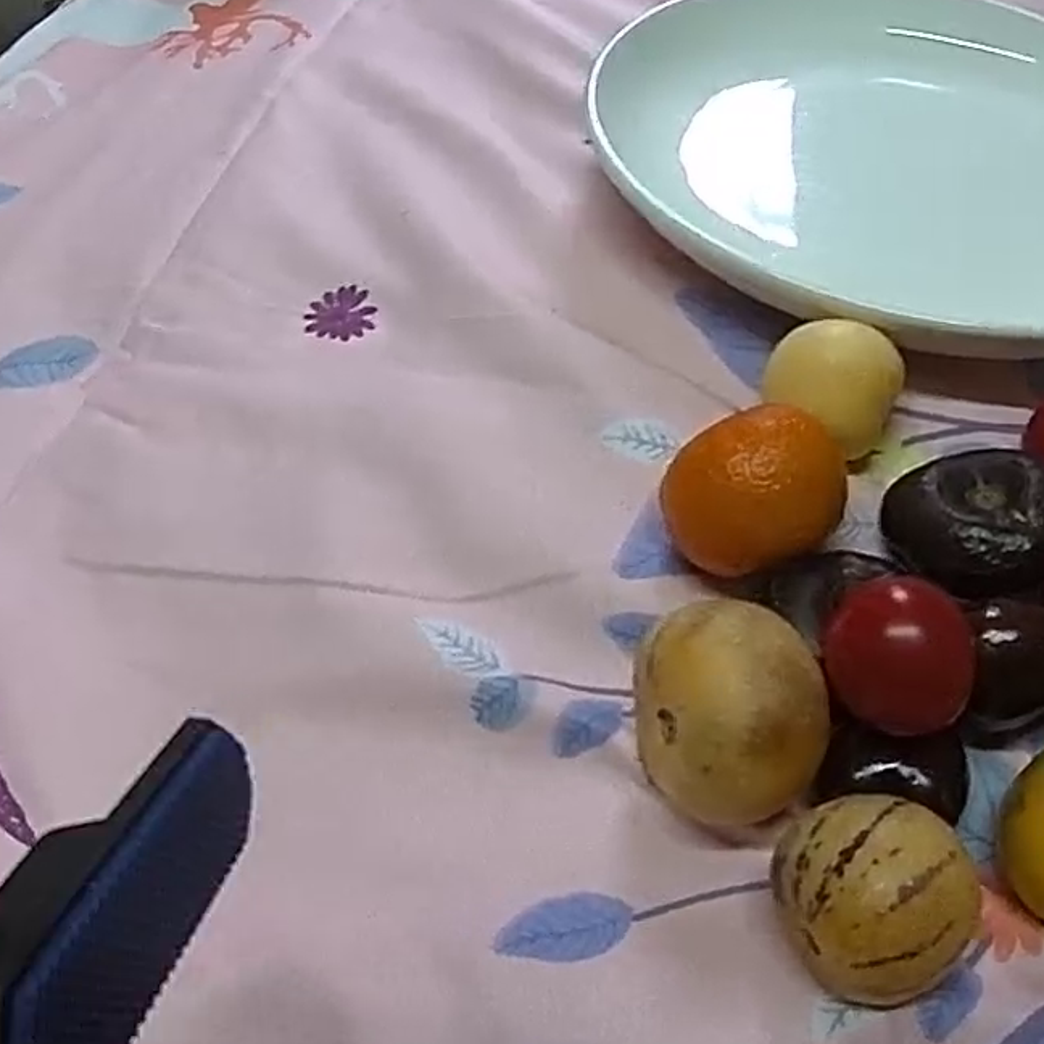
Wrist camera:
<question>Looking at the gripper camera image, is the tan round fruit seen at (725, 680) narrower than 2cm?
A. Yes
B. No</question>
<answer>B</answer>
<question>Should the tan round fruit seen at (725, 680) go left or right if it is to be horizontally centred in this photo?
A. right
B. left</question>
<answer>B</answer>
